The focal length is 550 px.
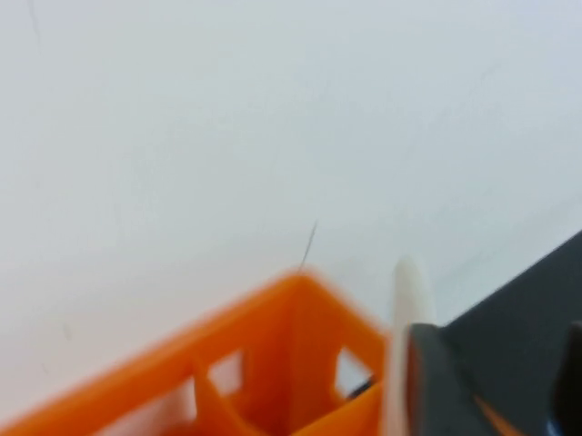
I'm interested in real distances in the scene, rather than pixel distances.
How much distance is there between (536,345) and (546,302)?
62mm

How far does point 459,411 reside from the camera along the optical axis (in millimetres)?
79

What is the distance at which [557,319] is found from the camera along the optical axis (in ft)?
1.653

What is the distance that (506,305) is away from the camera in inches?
20.29

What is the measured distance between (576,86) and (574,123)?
1.37 inches

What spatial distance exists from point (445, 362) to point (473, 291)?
1.370ft

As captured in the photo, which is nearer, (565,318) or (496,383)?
(496,383)

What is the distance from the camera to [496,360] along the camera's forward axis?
1.517 feet

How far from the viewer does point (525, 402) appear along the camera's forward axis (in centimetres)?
42.6

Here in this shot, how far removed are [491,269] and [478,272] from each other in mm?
17

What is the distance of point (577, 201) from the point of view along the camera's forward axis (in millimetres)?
496

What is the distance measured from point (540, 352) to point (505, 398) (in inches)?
2.60

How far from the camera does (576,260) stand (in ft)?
1.880

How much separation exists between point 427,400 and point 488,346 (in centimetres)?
42.6

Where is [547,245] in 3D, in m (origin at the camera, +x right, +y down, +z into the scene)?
(0.241, 0.019, 0.514)

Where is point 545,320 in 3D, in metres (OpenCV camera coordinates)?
(0.233, 0.086, 0.501)

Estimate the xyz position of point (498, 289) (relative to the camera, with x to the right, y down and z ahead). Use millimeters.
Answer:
(202, 61, 529)

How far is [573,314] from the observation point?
1.664 feet

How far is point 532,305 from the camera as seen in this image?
0.517 m
